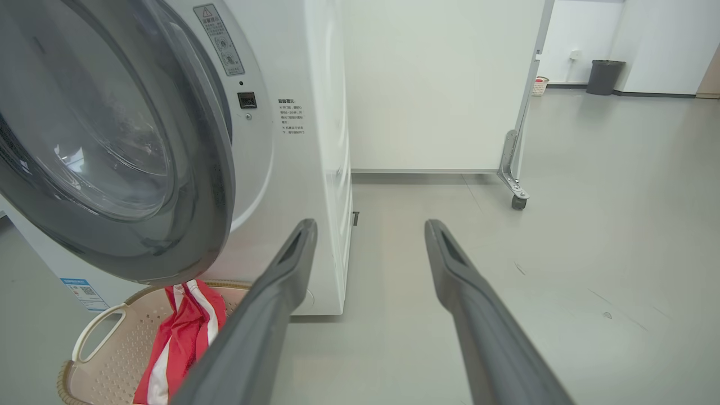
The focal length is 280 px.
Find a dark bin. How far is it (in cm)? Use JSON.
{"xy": [604, 76], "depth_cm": 250.4}
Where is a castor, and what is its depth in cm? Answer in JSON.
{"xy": [519, 202], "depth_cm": 92.1}
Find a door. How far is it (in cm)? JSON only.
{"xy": [214, 169], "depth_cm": 26.8}
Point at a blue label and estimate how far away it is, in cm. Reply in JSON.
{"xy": [79, 287], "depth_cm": 54.8}
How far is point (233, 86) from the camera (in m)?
0.351
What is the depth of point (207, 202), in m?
0.294
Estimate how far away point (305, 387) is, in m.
0.496
